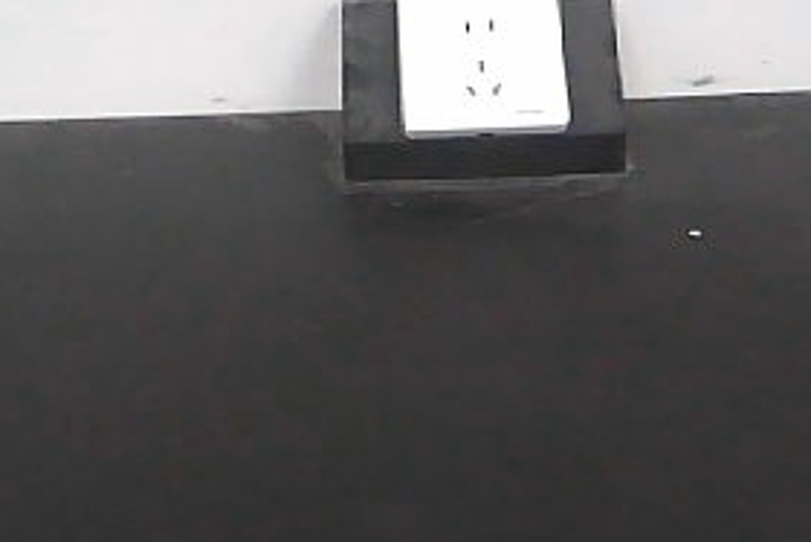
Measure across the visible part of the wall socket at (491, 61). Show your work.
Physical size ≈ 8.4 cm
Edge pixels: (402, 65), (564, 59)
Apparent size = √((564 - 402)² + (65 - 59)²) = 162 px
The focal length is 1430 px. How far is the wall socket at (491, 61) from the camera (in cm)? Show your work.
Distance = focal length · physical size / apparent size = 1430 · 8.4 / 162 = 74.1 cm
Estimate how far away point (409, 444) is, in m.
0.56
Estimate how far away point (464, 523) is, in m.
0.53
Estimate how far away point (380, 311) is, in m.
0.64
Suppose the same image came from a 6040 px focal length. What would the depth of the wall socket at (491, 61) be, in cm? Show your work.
Distance = focal length · physical size / apparent size = 6040 · 8.4 / 162 = 313.2 cm
